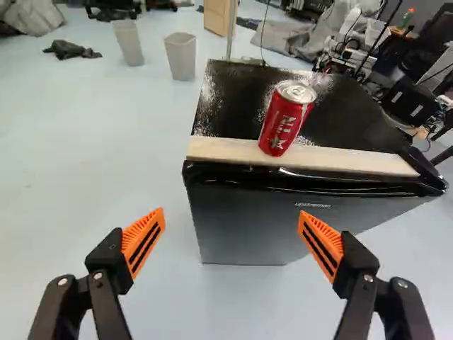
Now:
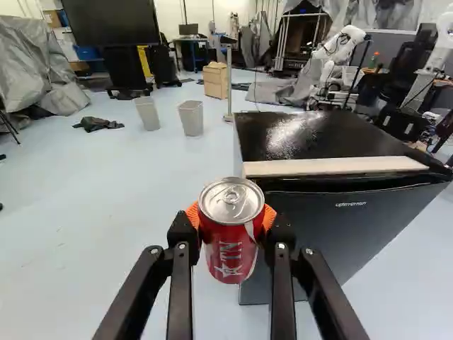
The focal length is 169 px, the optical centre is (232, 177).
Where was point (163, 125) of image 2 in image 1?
[148, 60]
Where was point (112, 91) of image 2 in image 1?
[92, 9]
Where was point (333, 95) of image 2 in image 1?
[350, 54]
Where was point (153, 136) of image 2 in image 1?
[134, 73]
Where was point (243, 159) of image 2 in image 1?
[194, 132]
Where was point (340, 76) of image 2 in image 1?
[363, 31]
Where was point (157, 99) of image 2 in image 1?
[143, 25]
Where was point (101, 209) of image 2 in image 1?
[70, 154]
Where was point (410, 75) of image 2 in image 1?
[438, 46]
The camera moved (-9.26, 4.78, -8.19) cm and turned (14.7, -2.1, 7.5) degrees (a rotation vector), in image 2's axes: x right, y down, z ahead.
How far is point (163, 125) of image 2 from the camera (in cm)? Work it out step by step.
In image 1: (148, 60)
Lens distortion: small
With the camera's turn undone = (148, 60) rotated by (-14.7, 2.1, -7.5) degrees = (155, 126)
Disparity in x = 155 - 163 = -8 px, too small to triangulate
Estimated depth ≈ 255.7 cm
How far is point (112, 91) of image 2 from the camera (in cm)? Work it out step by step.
In image 1: (92, 9)
Lens distortion: too large to triangulate
Estimated depth ≈ 397.0 cm
